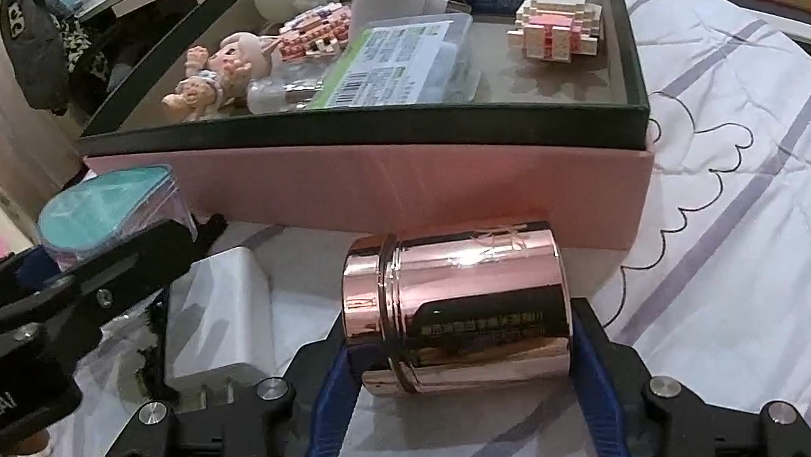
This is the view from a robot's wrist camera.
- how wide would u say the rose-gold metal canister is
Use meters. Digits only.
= 0.05
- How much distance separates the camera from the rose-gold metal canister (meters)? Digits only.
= 0.09
